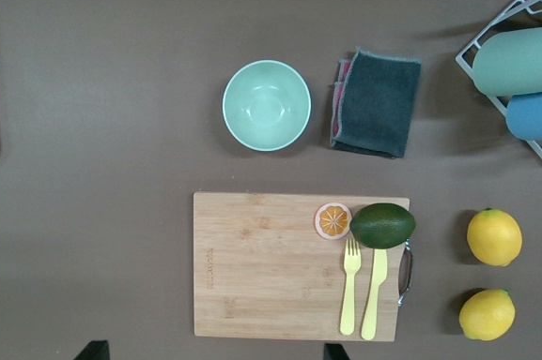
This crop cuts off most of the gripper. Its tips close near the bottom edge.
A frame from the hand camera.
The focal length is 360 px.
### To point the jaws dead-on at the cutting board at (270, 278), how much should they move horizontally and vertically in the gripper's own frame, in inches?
2.2 inches to the right / 3.2 inches down

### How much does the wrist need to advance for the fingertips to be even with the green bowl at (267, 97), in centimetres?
39.1 centimetres

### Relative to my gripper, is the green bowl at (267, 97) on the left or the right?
Right

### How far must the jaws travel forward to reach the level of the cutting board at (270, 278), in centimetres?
40.7 centimetres

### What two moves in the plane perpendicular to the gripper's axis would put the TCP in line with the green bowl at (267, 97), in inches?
1.9 inches to the right / 7.7 inches up

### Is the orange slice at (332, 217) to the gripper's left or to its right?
Right

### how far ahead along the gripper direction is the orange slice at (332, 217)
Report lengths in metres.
0.393 metres

